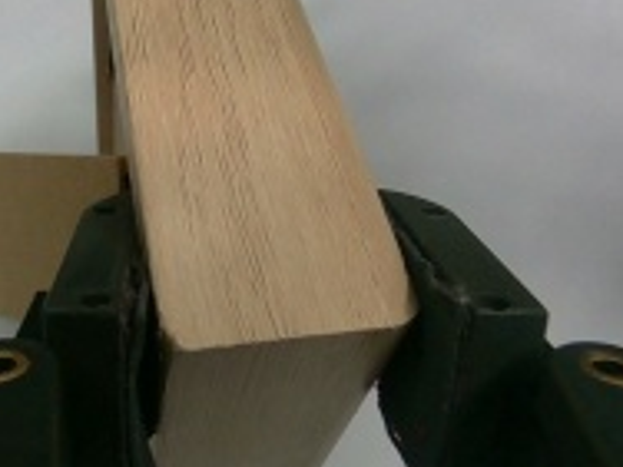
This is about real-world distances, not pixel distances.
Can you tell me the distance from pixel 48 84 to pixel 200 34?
17.3cm

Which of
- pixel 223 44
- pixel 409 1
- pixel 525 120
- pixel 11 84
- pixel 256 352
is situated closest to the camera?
pixel 256 352

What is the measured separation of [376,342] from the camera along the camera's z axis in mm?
83

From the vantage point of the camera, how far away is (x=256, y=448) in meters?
0.096

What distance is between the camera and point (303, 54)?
101 mm

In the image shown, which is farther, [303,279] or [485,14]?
[485,14]

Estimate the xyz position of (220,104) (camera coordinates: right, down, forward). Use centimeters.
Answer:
(-1.2, -1.7, 9.3)

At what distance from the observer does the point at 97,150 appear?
0.746ft

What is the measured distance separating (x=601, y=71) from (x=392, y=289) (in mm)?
257

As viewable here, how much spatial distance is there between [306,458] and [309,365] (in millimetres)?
25

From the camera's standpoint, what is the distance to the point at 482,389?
7.8 centimetres

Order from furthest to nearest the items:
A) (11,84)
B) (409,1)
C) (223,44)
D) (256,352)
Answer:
(409,1) → (11,84) → (223,44) → (256,352)

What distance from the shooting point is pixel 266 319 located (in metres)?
0.078

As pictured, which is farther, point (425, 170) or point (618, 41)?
point (618, 41)

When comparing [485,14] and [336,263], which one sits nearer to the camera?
[336,263]

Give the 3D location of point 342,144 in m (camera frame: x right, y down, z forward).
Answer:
(0.004, -0.011, 0.094)

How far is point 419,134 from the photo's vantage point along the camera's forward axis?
26.7 cm

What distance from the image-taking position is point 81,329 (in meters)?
0.070

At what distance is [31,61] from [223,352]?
0.219 m

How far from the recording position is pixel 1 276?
0.183 metres

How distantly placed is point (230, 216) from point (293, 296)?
1.2cm

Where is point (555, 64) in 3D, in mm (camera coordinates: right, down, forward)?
(95, -68, 305)
